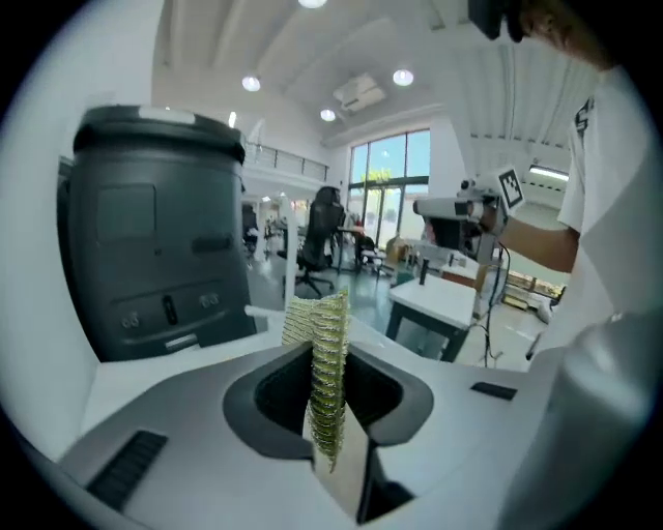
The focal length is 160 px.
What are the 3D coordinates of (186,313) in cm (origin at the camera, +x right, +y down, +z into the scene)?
(-38.3, 13.0, 32.9)

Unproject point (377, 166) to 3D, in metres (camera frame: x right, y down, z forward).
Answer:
(1.800, -3.592, 4.899)

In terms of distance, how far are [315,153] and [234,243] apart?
664.6 cm

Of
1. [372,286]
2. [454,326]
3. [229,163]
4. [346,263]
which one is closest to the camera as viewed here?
[229,163]

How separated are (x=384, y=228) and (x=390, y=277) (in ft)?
9.814

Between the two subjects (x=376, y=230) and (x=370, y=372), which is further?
(x=376, y=230)

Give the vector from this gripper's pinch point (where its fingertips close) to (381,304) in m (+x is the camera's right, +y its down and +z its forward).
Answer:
(0.620, 0.403, 1.610)

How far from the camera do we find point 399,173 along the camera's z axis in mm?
4370

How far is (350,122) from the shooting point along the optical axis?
4473 millimetres

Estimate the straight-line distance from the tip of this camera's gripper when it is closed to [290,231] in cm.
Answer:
20.4

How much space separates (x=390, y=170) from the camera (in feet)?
15.060

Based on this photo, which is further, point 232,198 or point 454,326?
point 454,326

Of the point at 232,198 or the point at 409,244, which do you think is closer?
the point at 232,198

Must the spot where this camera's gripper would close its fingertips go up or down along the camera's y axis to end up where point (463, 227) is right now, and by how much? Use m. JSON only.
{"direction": "up", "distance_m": 0.117}

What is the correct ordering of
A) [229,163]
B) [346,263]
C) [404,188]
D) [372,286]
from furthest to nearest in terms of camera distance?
1. [404,188]
2. [346,263]
3. [372,286]
4. [229,163]

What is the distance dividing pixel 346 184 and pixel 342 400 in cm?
664.6

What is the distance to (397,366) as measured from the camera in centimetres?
6.5

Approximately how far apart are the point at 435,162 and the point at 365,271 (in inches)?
143.93

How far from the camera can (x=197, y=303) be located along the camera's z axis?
35.2 centimetres

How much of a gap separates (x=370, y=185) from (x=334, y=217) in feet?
15.512

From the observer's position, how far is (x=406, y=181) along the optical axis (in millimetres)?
4237

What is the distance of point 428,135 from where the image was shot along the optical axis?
334.3 centimetres

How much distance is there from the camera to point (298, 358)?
80 mm

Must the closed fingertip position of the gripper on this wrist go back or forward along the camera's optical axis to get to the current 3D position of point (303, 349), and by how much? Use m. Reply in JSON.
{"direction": "back", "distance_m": 0.023}

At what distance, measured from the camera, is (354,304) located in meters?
1.649

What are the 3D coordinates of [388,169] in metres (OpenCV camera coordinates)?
(2.097, -3.302, 4.614)

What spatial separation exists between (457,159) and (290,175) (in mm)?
5200
